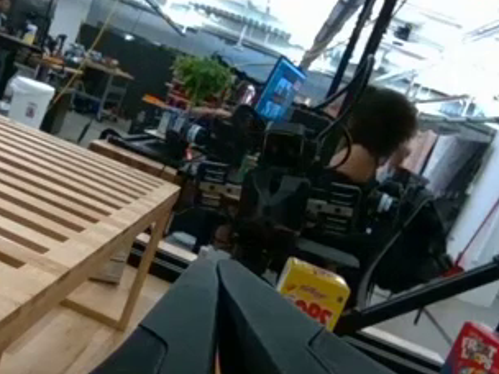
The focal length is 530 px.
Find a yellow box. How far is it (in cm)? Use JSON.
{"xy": [312, 287], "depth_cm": 60.7}
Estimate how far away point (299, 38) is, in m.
5.248
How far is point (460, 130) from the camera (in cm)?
520.5
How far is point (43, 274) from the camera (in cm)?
22.5
